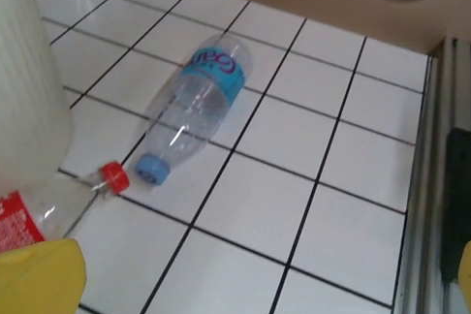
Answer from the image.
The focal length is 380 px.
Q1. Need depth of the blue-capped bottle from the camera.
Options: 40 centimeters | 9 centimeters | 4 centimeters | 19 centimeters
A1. 40 centimeters

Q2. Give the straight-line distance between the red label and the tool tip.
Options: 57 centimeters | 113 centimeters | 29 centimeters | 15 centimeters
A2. 29 centimeters

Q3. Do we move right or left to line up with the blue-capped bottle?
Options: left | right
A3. left

